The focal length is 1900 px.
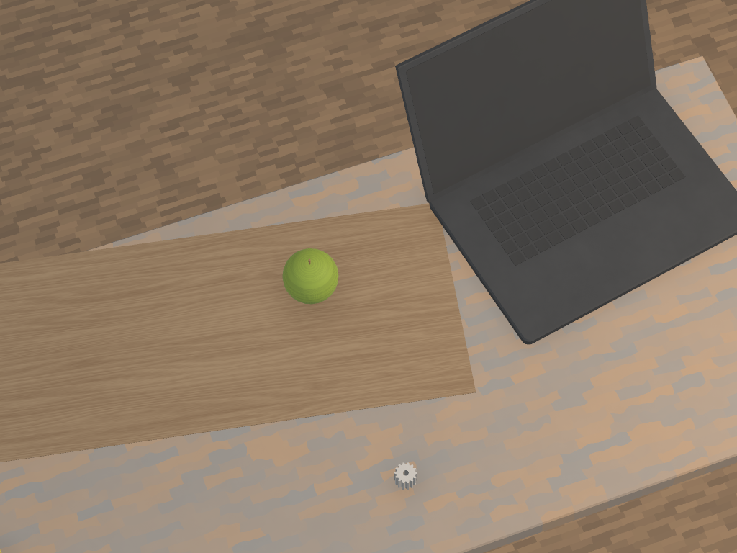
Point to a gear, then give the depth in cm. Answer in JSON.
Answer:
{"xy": [405, 476], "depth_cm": 227.4}

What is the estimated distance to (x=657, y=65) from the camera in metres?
3.498

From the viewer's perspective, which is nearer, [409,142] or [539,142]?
[539,142]

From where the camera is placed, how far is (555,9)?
2392mm

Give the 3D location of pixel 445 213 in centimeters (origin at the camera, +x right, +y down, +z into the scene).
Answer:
(9.9, -8.2, 245.8)

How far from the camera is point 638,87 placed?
253.3cm

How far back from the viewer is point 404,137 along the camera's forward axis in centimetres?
342.6

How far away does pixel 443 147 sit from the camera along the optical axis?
2.427 meters

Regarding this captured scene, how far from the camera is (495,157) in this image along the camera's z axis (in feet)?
8.129

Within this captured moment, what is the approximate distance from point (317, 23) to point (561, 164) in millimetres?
1157

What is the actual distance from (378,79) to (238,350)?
1210mm

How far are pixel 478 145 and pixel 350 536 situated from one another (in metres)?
0.542

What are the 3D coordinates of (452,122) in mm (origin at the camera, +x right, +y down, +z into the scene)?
(107, -195, 2411)

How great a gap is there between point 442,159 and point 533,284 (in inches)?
7.85

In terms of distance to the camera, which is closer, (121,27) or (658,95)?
(658,95)

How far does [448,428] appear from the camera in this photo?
7.637 feet

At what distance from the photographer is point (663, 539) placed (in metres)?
3.059

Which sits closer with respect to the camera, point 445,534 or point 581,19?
point 445,534
